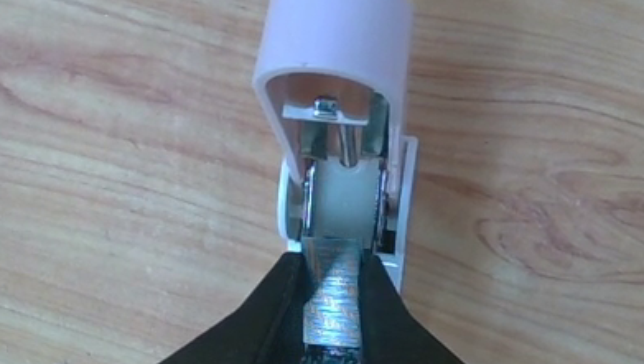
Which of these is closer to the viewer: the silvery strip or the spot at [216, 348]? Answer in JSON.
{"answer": "spot at [216, 348]"}
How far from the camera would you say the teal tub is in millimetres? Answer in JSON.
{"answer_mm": null}
